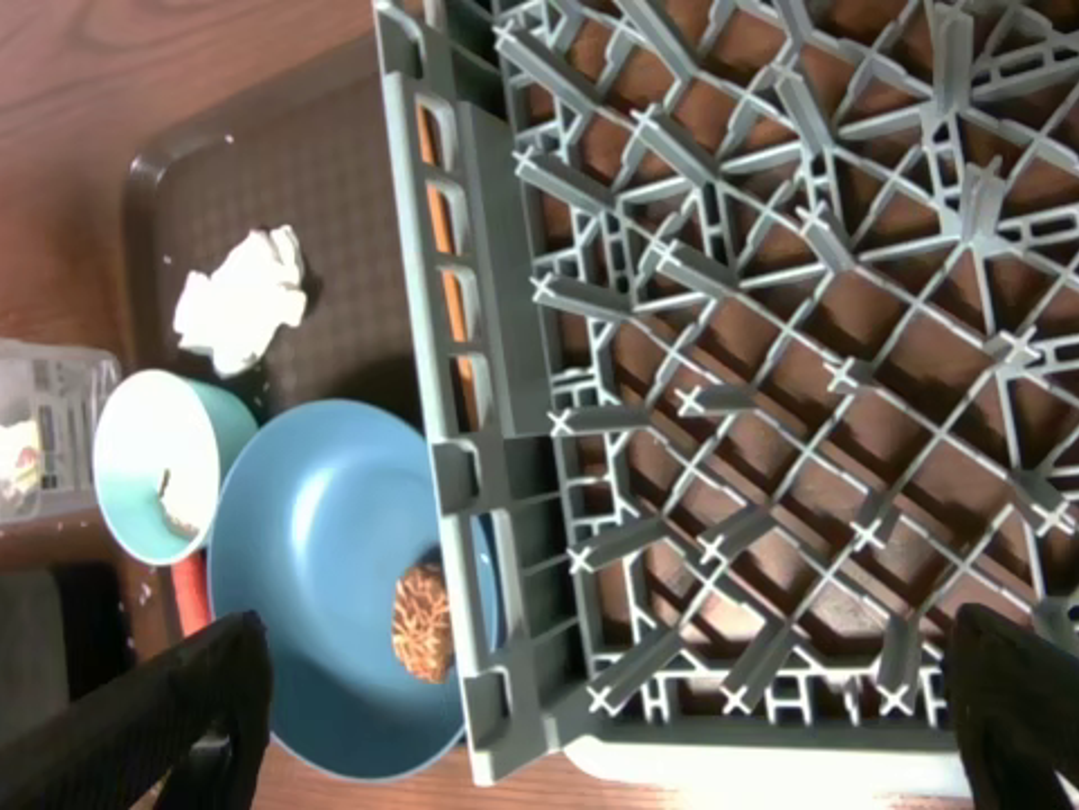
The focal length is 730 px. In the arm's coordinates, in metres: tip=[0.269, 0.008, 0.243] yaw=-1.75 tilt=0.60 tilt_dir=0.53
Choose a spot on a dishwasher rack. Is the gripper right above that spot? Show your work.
Dishwasher rack: pixel (846, 295)
Going straight down, the gripper lands at: (846, 490)
Error right in the picture ≈ 0.000 m
Error up in the picture ≈ 0.086 m
Picture right, in the arm's axes = (cos(yaw), sin(yaw)) = (cos(-1.75), sin(-1.75)) = (-0.178, -0.984)
Picture up, in the arm's axes = (-sin(yaw), cos(yaw)) = (0.984, -0.178)
Move = error right × picture right + error up × picture up = 0.000 × (-0.178, -0.984) + 0.086 × (0.984, -0.178) = (0.085, -0.015) m
Goal = tip + move = (0.269, 0.008) + (0.085, -0.015) = (0.354, -0.007) m
Length of the move = √(0.085² + (-0.015)²) = 0.086 m
Lined up (within 0.02 m)? 0.086 ≥ 0.02, so no
